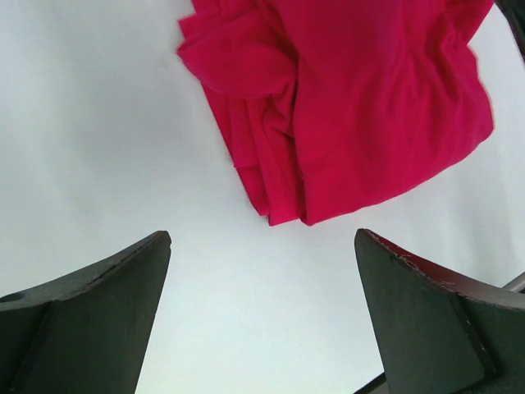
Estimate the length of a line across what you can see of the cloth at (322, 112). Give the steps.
Physical size ≈ 21.8 cm
Opposite edges: (213, 112), (490, 112)
Apparent size = 490 - 213 = 277 px
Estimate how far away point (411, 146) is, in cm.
22.6
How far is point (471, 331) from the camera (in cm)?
6.6
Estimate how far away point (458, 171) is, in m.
0.349
